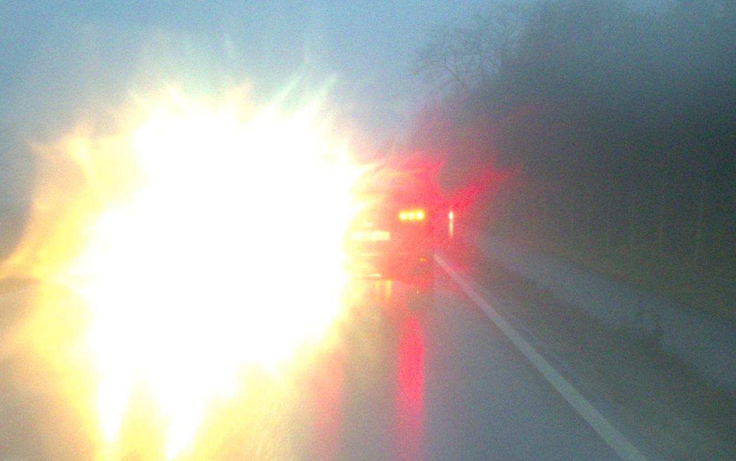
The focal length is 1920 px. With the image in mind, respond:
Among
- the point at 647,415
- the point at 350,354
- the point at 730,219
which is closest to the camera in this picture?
the point at 647,415

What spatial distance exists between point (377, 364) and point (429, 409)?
0.89m

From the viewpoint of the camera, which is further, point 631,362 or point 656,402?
point 631,362

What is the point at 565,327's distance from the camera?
21.1 m

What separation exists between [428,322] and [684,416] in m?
11.4

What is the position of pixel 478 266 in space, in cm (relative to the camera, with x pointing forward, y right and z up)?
(2471, 142, -46)

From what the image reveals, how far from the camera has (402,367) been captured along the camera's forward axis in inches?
971

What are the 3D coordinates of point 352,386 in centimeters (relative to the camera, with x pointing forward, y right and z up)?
(2479, -21, -200)

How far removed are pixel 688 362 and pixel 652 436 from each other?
4.37m

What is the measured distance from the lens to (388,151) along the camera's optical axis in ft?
81.2

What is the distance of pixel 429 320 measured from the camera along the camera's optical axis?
24.7 m

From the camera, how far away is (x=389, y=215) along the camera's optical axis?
81.0 ft

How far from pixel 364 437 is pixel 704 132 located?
17.6 metres

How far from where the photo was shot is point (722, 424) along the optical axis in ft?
43.3

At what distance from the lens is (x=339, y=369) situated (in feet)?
80.8

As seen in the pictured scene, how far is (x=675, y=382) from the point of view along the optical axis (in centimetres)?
1595

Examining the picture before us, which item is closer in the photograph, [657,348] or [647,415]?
[647,415]

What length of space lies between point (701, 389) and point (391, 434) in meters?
10.2

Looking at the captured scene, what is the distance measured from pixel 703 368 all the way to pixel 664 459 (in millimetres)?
5754

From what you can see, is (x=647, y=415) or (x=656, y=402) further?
(x=656, y=402)

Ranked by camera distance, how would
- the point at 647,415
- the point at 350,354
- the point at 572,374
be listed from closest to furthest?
the point at 647,415
the point at 572,374
the point at 350,354

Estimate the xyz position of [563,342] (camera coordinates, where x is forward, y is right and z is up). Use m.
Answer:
(19.54, 1.99, -1.13)

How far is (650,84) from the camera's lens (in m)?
47.8
